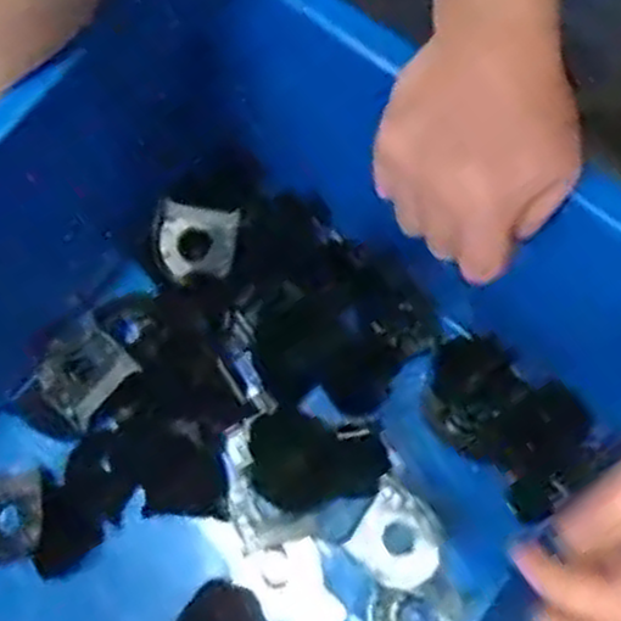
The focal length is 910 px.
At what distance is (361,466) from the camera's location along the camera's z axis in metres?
0.680

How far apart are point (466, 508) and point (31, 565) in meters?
0.318

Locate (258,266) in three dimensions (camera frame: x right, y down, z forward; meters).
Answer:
(-0.040, -0.035, 0.700)

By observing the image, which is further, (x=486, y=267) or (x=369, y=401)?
(x=369, y=401)

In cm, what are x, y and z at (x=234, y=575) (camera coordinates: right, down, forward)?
(-5.6, 19.2, 66.9)

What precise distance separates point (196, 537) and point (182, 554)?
0.016 metres

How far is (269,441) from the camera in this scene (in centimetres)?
67.9

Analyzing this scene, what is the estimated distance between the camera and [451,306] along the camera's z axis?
71.3cm

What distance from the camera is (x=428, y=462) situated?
0.684 metres

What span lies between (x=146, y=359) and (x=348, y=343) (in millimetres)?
155

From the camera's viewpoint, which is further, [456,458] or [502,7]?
[456,458]

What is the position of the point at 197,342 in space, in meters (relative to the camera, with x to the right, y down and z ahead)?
(-0.086, 0.024, 0.687)

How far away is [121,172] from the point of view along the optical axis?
0.637m

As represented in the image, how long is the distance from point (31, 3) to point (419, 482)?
1.458ft

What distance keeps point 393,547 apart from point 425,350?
0.148 metres

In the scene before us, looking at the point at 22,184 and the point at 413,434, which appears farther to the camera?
the point at 413,434

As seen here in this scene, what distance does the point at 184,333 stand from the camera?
68.5 cm

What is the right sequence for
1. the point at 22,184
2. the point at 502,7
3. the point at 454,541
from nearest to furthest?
the point at 502,7, the point at 22,184, the point at 454,541

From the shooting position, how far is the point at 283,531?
25.95 inches

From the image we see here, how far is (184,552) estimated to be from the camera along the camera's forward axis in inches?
26.42

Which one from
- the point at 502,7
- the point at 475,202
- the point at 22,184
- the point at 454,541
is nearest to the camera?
the point at 502,7

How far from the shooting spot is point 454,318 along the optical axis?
71.1 cm

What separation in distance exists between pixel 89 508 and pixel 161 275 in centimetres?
17.8
